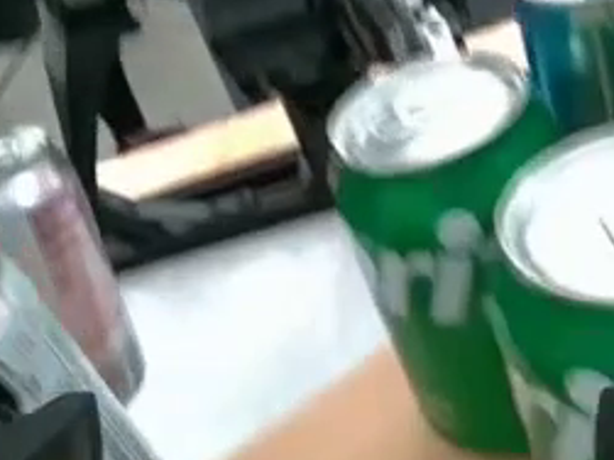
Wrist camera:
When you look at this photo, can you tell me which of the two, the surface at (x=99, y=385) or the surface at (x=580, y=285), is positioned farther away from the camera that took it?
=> surface at (x=99, y=385)
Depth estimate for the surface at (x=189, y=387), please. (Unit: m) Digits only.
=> 0.425
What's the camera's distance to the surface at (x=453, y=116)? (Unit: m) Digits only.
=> 0.207
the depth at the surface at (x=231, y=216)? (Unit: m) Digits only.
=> 0.514
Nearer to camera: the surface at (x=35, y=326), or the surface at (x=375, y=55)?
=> surface at (x=35, y=326)
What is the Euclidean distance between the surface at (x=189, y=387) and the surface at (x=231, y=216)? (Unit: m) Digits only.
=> 0.131
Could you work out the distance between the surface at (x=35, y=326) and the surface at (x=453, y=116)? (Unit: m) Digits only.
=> 0.115
